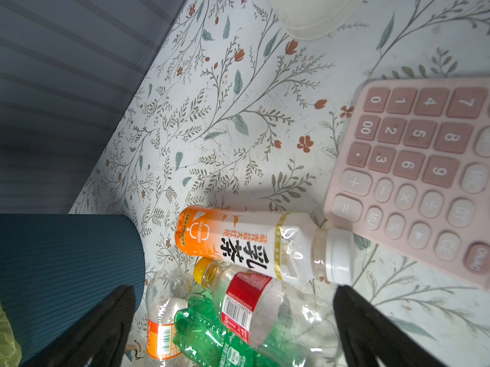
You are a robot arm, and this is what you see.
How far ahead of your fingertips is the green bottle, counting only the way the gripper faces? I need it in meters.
0.072 meters
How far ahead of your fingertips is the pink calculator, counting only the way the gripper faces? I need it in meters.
0.060 meters
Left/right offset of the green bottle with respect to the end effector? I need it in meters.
left 0.032 meters
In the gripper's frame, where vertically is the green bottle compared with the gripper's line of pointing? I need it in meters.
down 0.173 meters
